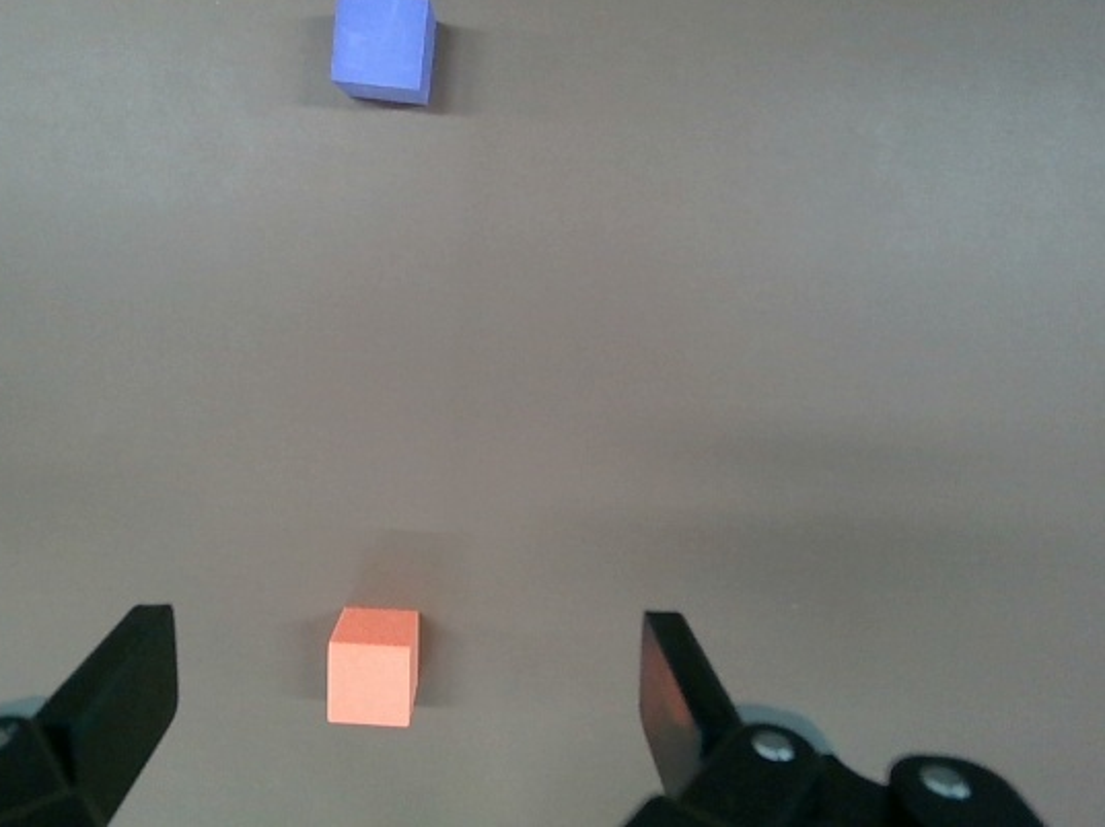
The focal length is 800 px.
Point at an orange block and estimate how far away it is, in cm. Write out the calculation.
Position in the image: (373, 640)
Edges: (369, 723), (375, 610)
Size in the image = sqrt((375 - 369)^2 + (723 - 610)^2) = 113 px
Real size ≈ 8.0 cm
Depth = focal length * real size / size in the image = 800 * 8.0 / 113 = 56.6 cm
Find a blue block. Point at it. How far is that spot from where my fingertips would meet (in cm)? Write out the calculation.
Where the fingertips would meet: pixel (415, 626), depth ≈ 16.4 cm
Blue block: pixel (383, 54), depth ≈ 52.2 cm
Forward = object depth - fingertip depth = 52.2 - 16.4 = 35.8 cm
Right of the fingertips ≈ -4.5 cm
Down from the fingertips ≈ -24.5 cm
Total distance = sqrt(forward^2 + right^2 + down^2) = sqrt(35.8^2 + (-4.5)^2 + (-24.5)^2) = 43.6 cm
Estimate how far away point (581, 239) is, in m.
0.59
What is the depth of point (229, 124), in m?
0.58
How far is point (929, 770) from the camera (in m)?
0.10
